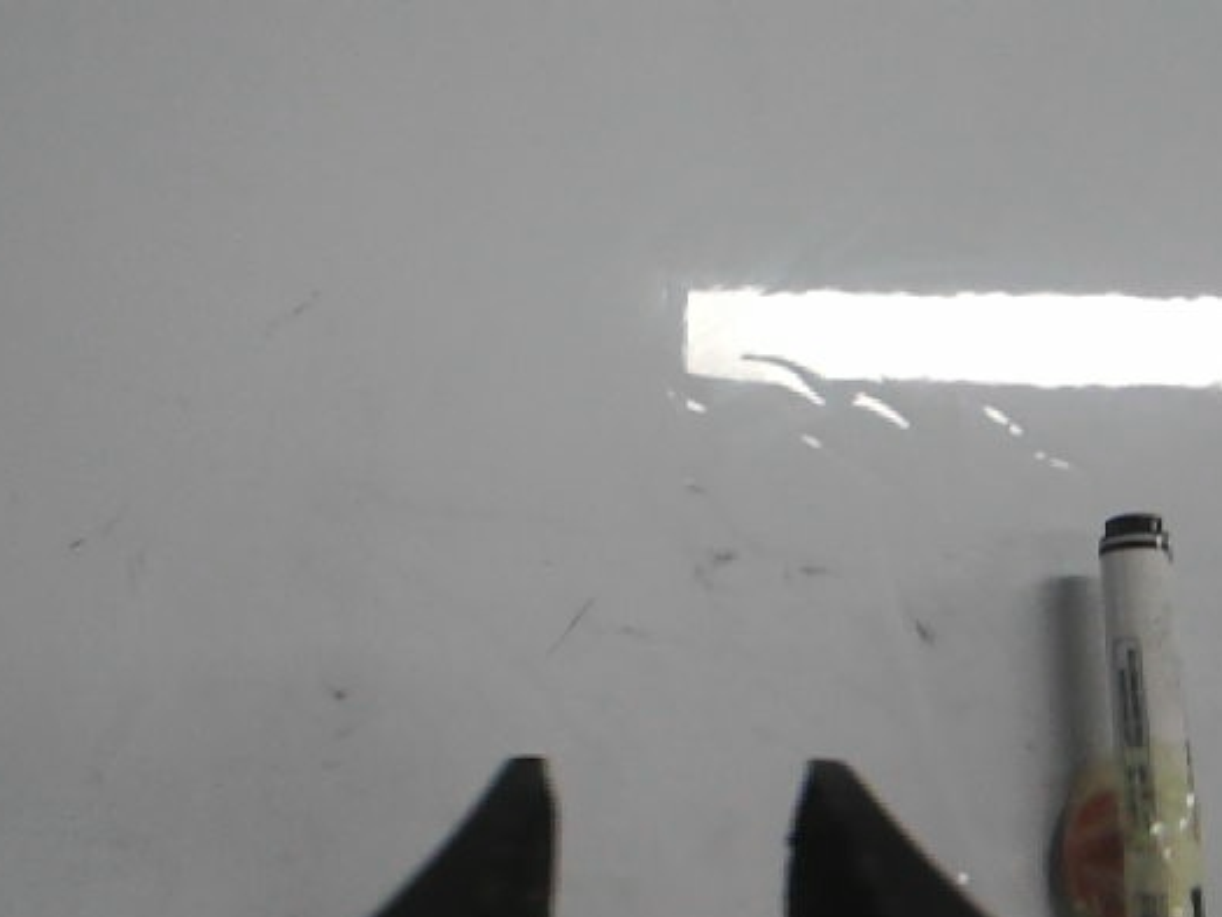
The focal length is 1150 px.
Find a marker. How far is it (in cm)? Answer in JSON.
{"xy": [1160, 857], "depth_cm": 24.2}
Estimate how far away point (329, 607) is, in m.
0.260
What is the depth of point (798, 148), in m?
0.306
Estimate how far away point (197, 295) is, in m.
0.276
